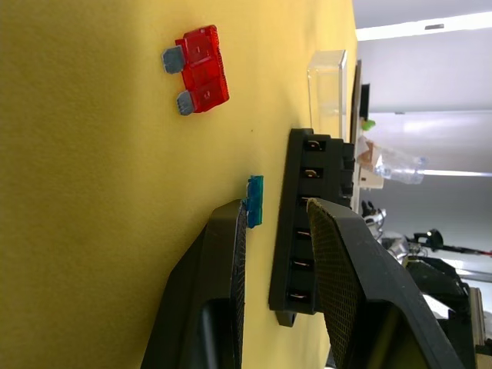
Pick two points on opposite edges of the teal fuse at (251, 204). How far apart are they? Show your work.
Physical span ≈ 1.9 cm
Edges: (251, 228), (253, 175)
Span in the image = √((253 − 251)² + (228 − 175)²) = 53 px
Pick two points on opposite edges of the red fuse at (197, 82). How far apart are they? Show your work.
Physical span ≈ 1.9 cm
Edges: (187, 32), (203, 111)
Span in the image = √((203 − 187)² + (111 − 32)²) = 81 px
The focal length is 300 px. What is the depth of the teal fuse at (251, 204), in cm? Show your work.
Distance from the camera = focal length × physical span / span in the image = 300 × 1.9 / 53 = 10.8 cm
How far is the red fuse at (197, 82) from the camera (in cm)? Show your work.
Distance from the camera = focal length × physical span / span in the image = 300 × 1.9 / 81 = 7.0 cm
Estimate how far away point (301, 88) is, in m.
0.18
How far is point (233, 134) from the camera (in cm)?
10.1
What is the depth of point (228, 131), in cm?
9.8
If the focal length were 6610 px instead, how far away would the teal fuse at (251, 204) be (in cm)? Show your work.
Distance from the camera = focal length × physical span / span in the image = 6610 × 1.9 / 53 = 237.0 cm
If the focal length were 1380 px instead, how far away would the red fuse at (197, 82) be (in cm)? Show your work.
Distance from the camera = focal length × physical span / span in the image = 1380 × 1.9 / 81 = 32.4 cm
